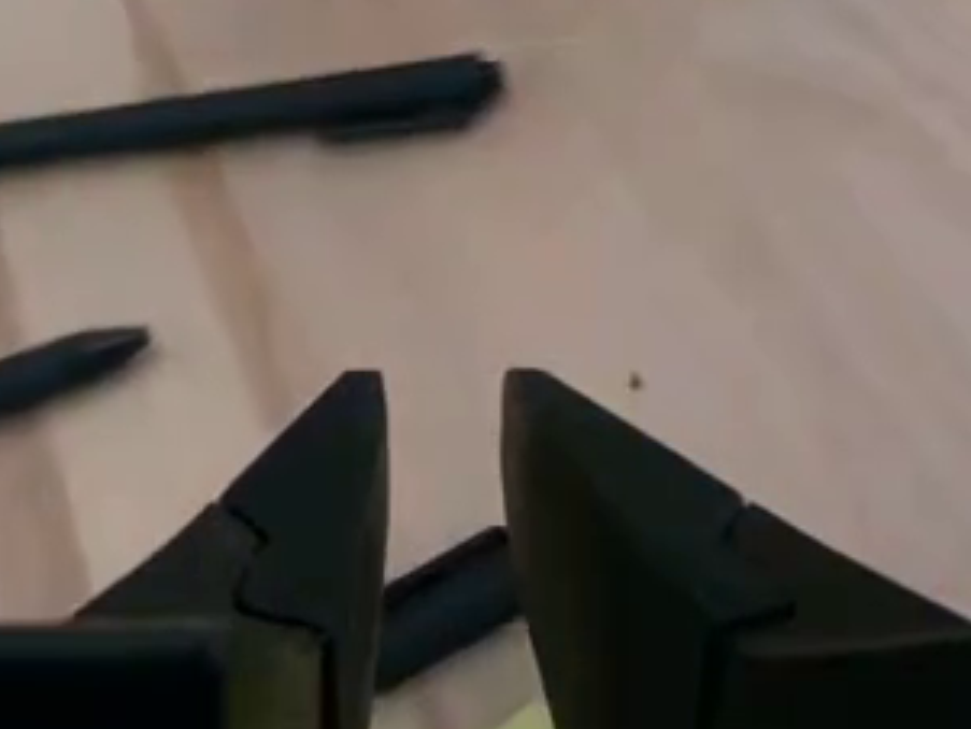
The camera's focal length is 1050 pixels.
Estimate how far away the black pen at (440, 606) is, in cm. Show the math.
True span ~ 1.3 cm
Edges: (419, 569), (463, 648)
Span in the image = sqrt((463 - 419)**2 + (648 - 569)**2) = 90 px
Depth = focal length * true span / span in the image = 1050 * 1.3 / 90 = 15.2 cm
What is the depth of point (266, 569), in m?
0.064
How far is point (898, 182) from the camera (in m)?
0.173
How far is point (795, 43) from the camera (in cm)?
19.0
